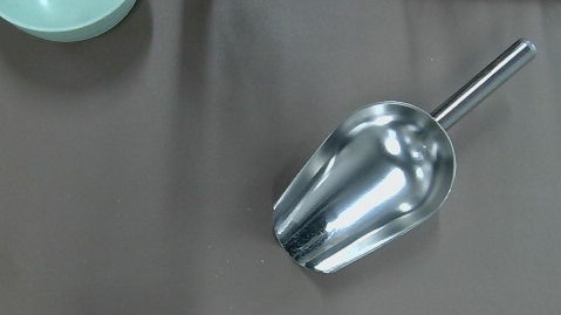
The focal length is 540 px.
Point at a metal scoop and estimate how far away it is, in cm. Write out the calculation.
Position in the image: (378, 177)
Opposite edges: (368, 107), (450, 189)
Apparent size = sqrt((450 - 368)**2 + (189 - 107)**2) = 116 px
Physical size ~ 8.7 cm
Distance = focal length * physical size / apparent size = 540 * 8.7 / 116 = 40.5 cm
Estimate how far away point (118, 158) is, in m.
0.445
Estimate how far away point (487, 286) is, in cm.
43.0
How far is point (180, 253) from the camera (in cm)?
43.2
